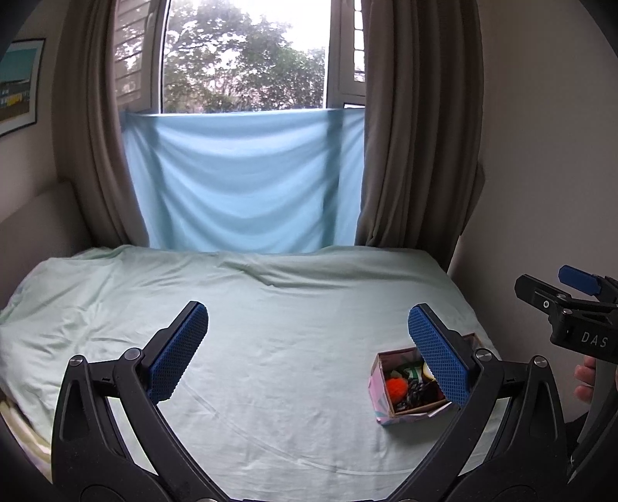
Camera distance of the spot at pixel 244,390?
~49.7 cm

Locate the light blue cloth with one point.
240,182

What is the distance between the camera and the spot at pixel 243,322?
~70.1 cm

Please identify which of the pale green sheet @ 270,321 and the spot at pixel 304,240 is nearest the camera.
The pale green sheet @ 270,321

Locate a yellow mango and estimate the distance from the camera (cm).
I can't answer that: there isn't a yellow mango in the photo.

